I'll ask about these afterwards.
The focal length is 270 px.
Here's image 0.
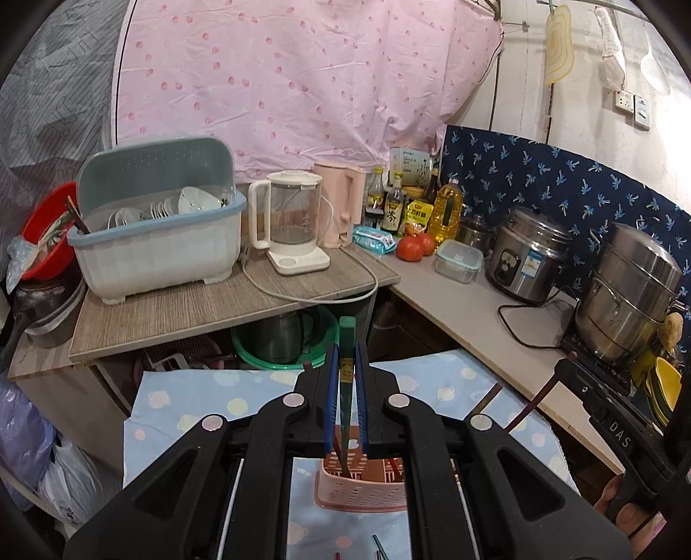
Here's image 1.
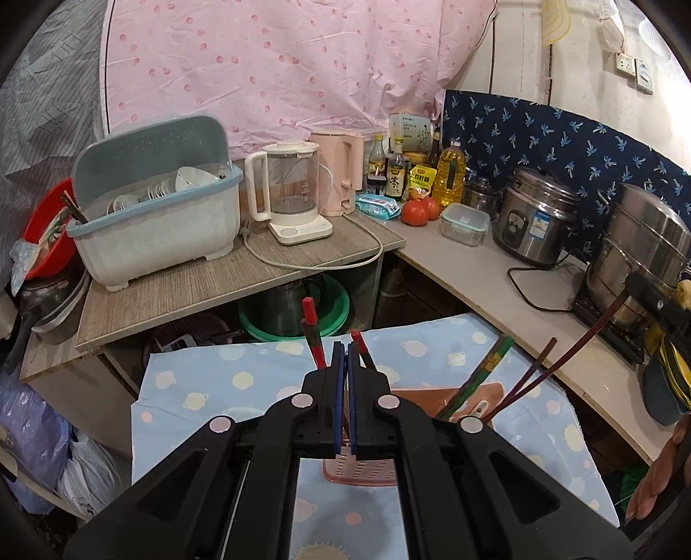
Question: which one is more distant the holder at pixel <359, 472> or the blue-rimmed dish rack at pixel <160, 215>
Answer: The more distant is the blue-rimmed dish rack.

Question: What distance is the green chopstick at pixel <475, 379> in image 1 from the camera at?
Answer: I'd say 218 mm.

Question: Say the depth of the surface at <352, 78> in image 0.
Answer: 705 mm.

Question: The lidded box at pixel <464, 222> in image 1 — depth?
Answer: I'd say 713 mm.

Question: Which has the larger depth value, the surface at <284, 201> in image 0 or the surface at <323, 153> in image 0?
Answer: My answer is the surface at <323, 153> in image 0.

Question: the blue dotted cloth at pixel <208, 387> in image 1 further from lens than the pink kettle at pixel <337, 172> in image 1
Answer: no

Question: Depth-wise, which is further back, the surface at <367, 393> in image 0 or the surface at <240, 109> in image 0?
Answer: That's the surface at <240, 109> in image 0.

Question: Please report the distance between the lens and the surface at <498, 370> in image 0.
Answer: Maybe 470 mm.

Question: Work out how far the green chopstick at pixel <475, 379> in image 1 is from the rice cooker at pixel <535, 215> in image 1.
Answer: Just about 610 mm.

